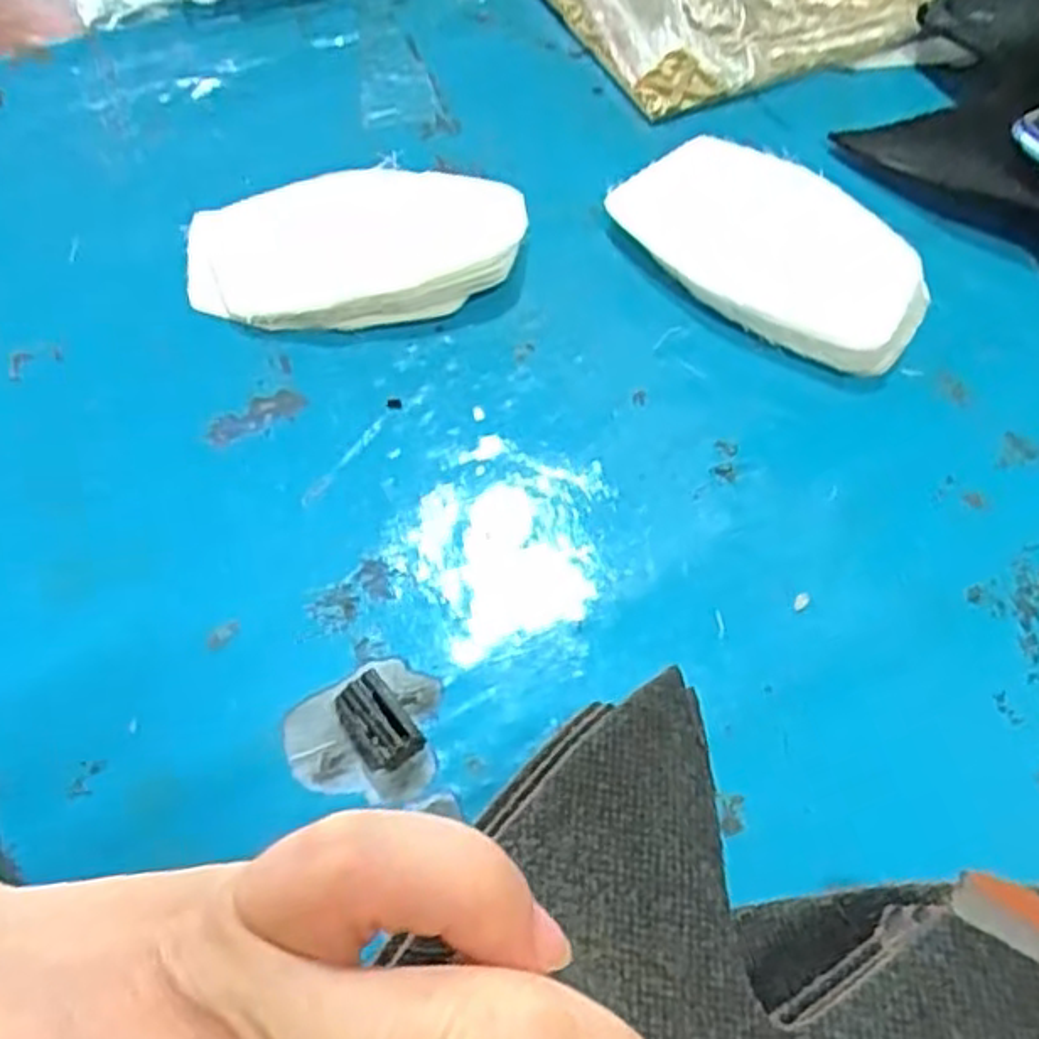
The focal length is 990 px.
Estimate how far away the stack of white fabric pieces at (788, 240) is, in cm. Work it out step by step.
Opposite edges: (639, 170), (914, 335)
Real size ≈ 9.7 cm
Size in pixels = √((914 - 639)² + (335 - 170)²) = 321 px
Distance from the camera = focal length × real size / size in pixels = 990 × 9.7 / 321 = 29.9 cm
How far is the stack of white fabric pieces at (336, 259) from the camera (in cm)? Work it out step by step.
Opposite edges: (186, 248), (519, 248)
Real size ≈ 10.3 cm
Size in pixels = 519 - 186 = 333 px
Distance from the camera = focal length × real size / size in pixels = 990 × 10.3 / 333 = 30.6 cm
